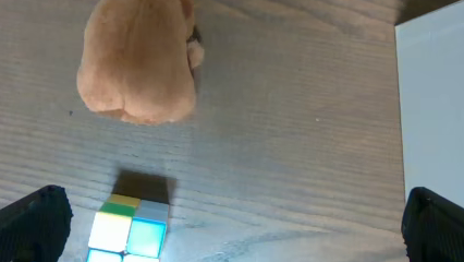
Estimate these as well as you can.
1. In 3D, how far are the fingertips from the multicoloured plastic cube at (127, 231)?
18.8 cm.
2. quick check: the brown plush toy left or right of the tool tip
Pretty sure it's left.
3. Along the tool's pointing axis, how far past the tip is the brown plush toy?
Estimated 14.0 cm.
